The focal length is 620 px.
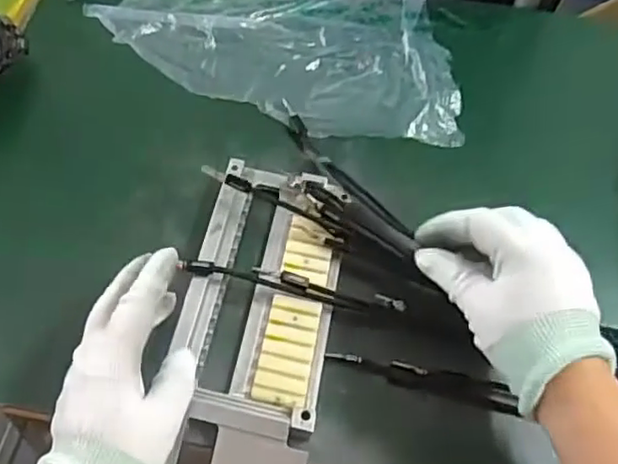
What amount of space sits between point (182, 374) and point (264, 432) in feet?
0.203

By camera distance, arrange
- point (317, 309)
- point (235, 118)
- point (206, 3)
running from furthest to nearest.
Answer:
1. point (206, 3)
2. point (235, 118)
3. point (317, 309)

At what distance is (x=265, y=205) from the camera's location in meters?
0.483

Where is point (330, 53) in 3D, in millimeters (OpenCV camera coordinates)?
(17, -164, 592)

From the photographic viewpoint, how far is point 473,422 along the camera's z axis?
411 mm

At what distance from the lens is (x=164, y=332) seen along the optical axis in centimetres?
39.5

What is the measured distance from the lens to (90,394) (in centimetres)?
32.1

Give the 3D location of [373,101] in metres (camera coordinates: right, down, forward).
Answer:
(0.053, -0.112, 0.559)

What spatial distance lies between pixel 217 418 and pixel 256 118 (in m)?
0.274

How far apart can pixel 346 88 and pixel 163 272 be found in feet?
0.919

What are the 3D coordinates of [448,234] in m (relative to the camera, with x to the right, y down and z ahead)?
(0.083, 0.002, 0.395)

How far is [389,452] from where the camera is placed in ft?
1.278

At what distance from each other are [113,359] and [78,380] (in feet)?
0.079

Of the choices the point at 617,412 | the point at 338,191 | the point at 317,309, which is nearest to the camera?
the point at 617,412

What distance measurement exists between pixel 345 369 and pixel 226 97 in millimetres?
272

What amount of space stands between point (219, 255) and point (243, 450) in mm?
138

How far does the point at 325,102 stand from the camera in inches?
21.85

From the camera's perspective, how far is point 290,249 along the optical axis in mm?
461

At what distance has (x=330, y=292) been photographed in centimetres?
44.4

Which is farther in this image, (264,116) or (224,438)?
(264,116)

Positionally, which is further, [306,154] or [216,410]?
[306,154]

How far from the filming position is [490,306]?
1.208ft
